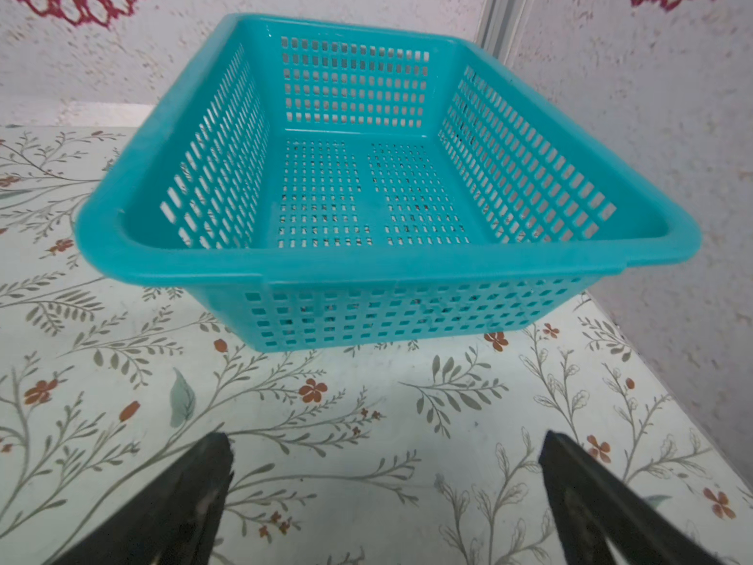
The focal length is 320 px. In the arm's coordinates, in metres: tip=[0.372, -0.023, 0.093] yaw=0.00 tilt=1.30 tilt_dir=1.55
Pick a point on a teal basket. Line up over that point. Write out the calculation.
Teal basket: at (348, 181)
Spot straight below the gripper: (367, 523)
Offset right in the picture: about -0.033 m
Offset up in the picture: about 0.269 m
Picture right, in the arm's axes = (cos(yaw), sin(yaw)) = (cos(0.00), sin(0.00)) = (1.000, 0.000)
Picture up, in the arm's axes = (-sin(yaw), cos(yaw)) = (0.000, 1.000)
Move = offset right * picture right + offset up * picture up = -0.033 * (1.000, 0.000) + 0.269 * (0.000, 1.000) = (-0.033, 0.269) m
Goal = tip + move = (0.372, -0.023) + (-0.033, 0.269) = (0.339, 0.246) m
Distance to move = sqrt((-0.033)^2 + 0.269^2) = 0.271 m
Lined up already (within 0.02 m)? 0.271 >= 0.02, so no
